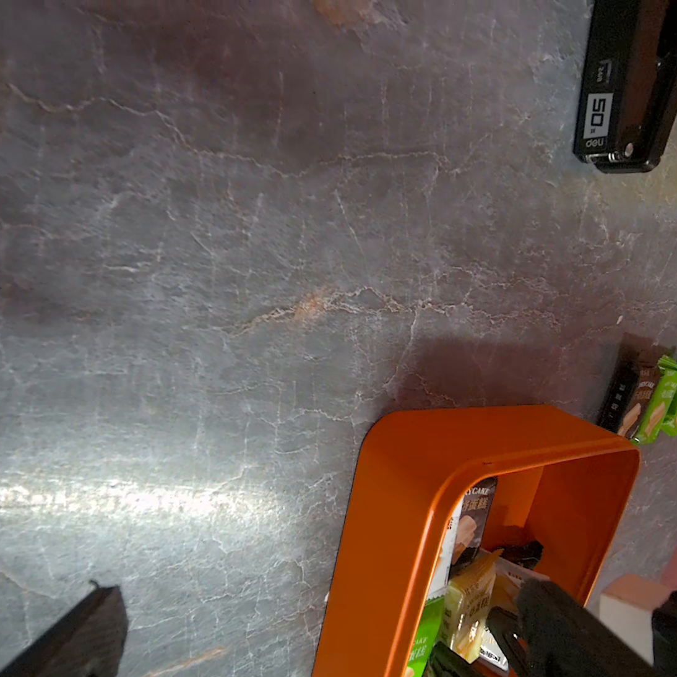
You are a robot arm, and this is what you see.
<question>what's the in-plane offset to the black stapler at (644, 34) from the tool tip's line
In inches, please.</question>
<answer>right: 6 inches, up: 5 inches</answer>
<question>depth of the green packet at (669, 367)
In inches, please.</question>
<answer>around 15 inches</answer>
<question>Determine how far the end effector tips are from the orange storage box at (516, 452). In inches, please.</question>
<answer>around 6 inches</answer>
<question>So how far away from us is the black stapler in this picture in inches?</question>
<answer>around 8 inches</answer>
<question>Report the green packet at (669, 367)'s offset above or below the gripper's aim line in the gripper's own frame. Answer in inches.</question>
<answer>down: 3 inches</answer>
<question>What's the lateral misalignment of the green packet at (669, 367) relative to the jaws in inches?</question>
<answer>right: 12 inches</answer>
